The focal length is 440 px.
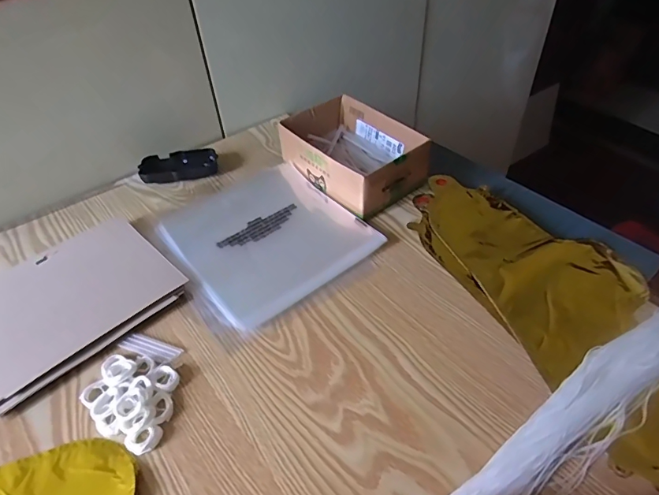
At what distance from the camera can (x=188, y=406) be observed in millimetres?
407

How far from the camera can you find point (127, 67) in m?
0.664

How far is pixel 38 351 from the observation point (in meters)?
0.440

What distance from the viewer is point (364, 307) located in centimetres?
47.8

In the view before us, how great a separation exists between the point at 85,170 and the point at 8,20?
218 millimetres

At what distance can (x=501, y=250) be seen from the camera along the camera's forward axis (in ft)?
1.728

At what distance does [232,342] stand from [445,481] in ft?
0.772

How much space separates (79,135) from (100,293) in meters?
0.329

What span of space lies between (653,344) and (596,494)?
16.1cm

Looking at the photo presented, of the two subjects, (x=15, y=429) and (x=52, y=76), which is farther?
(x=52, y=76)

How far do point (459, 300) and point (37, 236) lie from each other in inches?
21.45

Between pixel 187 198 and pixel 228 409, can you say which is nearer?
pixel 228 409

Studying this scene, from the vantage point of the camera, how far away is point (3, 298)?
490mm

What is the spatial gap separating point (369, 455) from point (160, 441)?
0.593 feet

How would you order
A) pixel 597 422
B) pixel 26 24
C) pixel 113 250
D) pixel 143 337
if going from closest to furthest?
pixel 597 422 → pixel 143 337 → pixel 113 250 → pixel 26 24

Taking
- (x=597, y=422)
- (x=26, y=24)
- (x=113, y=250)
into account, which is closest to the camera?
(x=597, y=422)

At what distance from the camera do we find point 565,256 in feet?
1.702

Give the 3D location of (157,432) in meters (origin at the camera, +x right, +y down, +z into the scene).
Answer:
(-0.150, 0.161, 0.385)

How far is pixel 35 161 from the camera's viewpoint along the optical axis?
669 millimetres

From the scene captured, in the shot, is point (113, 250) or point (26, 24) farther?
point (26, 24)

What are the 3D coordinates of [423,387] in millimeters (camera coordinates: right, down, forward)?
(88, 130, 411)

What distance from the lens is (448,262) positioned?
1.712ft

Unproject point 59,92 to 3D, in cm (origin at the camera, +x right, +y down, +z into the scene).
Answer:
(-40.0, -22.9, 65.3)
